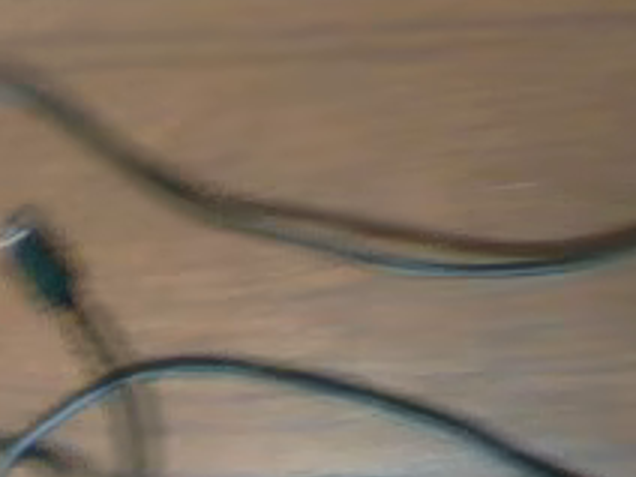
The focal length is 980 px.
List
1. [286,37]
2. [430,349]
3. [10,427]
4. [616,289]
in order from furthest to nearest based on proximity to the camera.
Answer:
[10,427], [286,37], [430,349], [616,289]

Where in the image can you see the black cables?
[403, 244]

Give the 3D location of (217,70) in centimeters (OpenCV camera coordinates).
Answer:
(-3.6, -6.1, 35.3)

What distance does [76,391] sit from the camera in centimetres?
36.7

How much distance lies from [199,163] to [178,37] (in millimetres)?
49

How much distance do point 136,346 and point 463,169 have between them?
0.441ft

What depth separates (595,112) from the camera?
0.303 metres

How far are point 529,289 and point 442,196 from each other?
0.041 m

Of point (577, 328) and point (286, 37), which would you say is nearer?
point (577, 328)

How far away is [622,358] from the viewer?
29.7cm

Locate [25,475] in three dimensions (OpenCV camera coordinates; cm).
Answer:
(-10.7, 8.6, 37.4)

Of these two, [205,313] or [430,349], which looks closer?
[430,349]

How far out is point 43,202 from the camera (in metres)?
0.378

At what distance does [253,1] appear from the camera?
34.9 cm

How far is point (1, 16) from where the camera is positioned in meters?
0.390

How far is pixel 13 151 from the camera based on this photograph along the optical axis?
0.384 metres

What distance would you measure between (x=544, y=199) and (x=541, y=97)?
0.108 feet

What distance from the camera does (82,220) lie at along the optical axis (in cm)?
37.1
